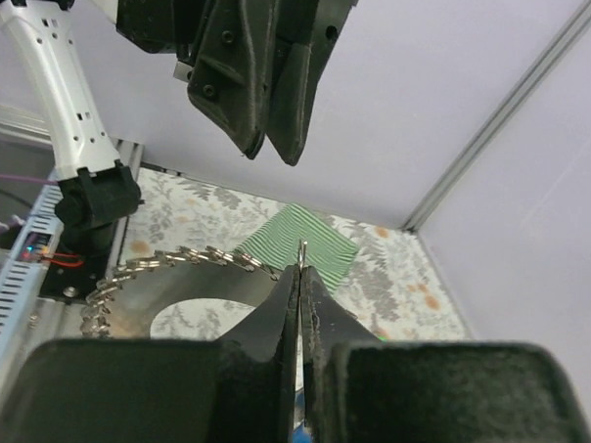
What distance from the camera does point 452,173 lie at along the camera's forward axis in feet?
3.17

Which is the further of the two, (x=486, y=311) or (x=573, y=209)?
(x=486, y=311)

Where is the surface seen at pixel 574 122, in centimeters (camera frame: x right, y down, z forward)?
(54.3, -19.2, 72.7)

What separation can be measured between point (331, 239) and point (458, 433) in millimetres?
790

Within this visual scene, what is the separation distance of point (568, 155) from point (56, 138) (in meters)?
0.86

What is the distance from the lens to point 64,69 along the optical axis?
44.2cm

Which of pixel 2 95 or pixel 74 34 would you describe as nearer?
pixel 74 34

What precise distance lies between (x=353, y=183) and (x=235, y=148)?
0.31 metres

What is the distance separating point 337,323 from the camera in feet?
0.29

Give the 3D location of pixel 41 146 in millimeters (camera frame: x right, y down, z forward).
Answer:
(-464, -137, 704)

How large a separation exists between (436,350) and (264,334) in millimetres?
54

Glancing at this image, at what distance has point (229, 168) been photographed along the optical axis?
2.877ft

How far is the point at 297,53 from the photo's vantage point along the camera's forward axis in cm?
19.8

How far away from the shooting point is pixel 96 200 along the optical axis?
46.8 centimetres

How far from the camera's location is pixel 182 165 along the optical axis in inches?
33.58

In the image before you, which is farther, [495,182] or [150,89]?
[495,182]

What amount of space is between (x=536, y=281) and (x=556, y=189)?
0.18 meters

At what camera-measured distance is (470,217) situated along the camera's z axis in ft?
3.00

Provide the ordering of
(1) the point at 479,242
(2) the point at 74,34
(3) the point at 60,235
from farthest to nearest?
(1) the point at 479,242
(2) the point at 74,34
(3) the point at 60,235

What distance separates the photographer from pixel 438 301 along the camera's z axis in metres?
0.85

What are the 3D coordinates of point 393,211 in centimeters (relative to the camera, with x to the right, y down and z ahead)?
(27.1, -2.7, 105.3)

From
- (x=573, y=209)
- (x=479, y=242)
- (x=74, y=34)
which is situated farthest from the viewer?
(x=479, y=242)

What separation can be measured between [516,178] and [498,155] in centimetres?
8.1
